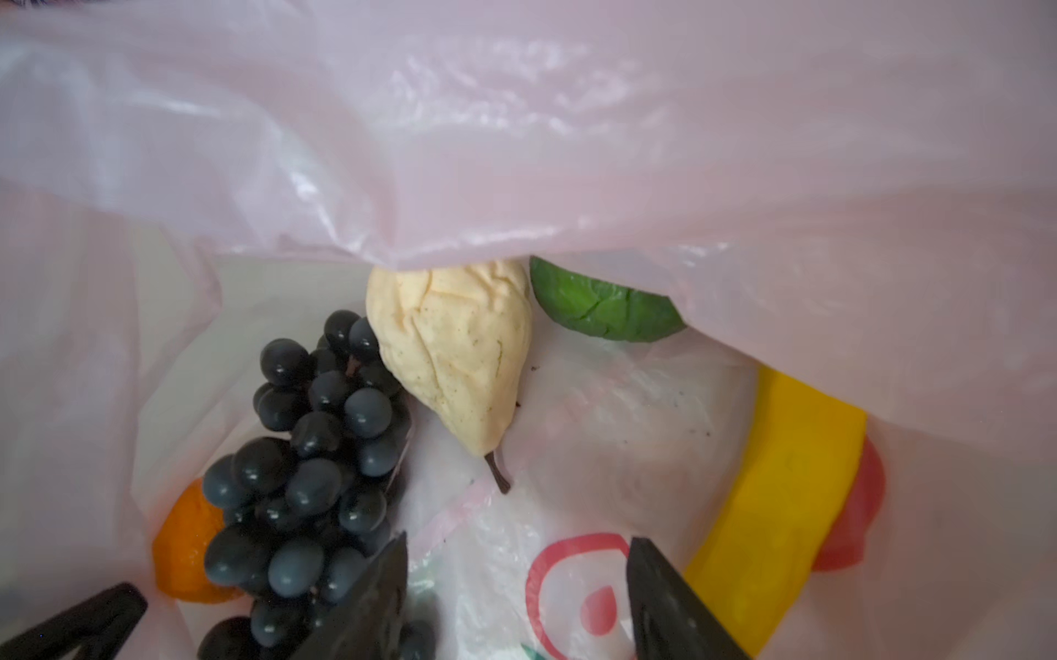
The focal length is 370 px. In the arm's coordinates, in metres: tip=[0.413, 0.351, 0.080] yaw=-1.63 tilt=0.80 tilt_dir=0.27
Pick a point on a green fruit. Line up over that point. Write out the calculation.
Green fruit: at (596, 308)
Spot straight below the gripper: (562, 522)
Gap right in the image ≈ 0.022 m
Gap up in the image ≈ 0.071 m
Image right, in the arm's axes = (cos(yaw), sin(yaw)) = (cos(-1.63), sin(-1.63)) = (-0.059, -0.998)
Image up, in the arm's axes = (-sin(yaw), cos(yaw)) = (0.998, -0.059)
Move = gap right * image right + gap up * image up = 0.022 * (-0.059, -0.998) + 0.071 * (0.998, -0.059) = (0.070, -0.026) m
Goal = tip + move = (0.413, 0.351) + (0.070, -0.026) = (0.483, 0.325) m
Length of the move = sqrt(0.070^2 + (-0.026)^2) = 0.075 m
Lined up already (within 0.02 m)? 0.075 >= 0.02, so no
